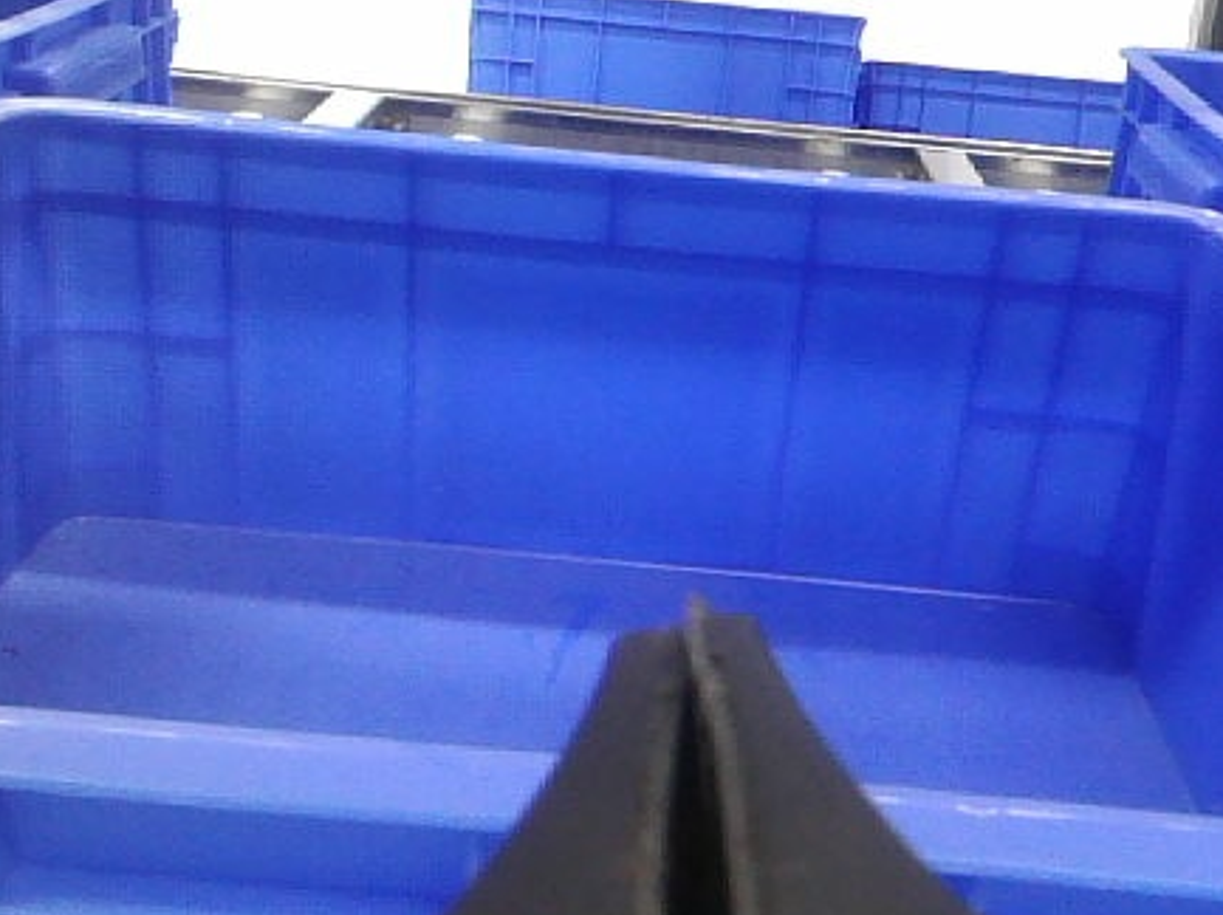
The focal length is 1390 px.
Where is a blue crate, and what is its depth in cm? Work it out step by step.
Location: (540, 40)
Endpoints: (472, 35), (857, 73)
Apparent size = √((857 − 472)² + (73 − 35)²) = 387 px
Real size ≈ 42.4 cm
Depth = focal length × real size / apparent size = 1390 × 42.4 / 387 = 152.3 cm
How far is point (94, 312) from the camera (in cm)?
49.4
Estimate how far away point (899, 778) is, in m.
0.438
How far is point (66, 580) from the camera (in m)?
0.486
